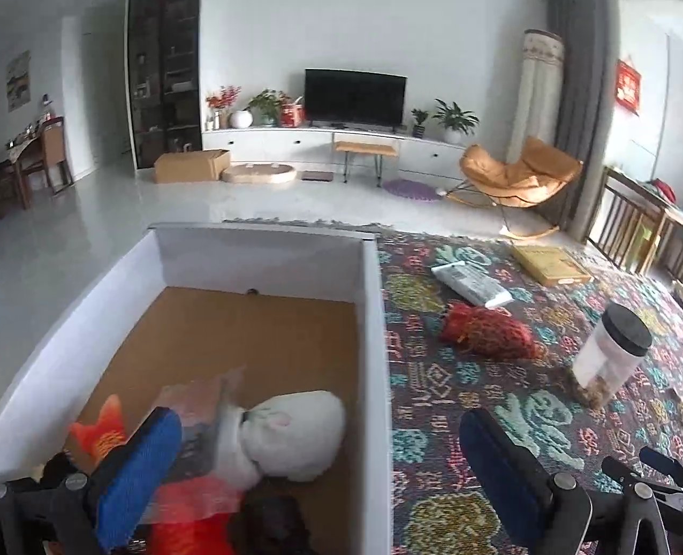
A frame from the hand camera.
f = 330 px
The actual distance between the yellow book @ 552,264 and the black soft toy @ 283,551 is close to 69.3 cm.
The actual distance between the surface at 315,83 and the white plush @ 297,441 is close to 292.4 cm.
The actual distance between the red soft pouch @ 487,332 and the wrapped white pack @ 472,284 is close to 12.5 cm.
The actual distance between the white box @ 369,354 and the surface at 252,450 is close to 11.2 cm.
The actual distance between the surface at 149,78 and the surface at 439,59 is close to 262.5 cm.
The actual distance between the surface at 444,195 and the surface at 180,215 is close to 188.0 cm.
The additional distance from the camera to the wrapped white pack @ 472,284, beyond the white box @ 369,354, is 24.6 cm.
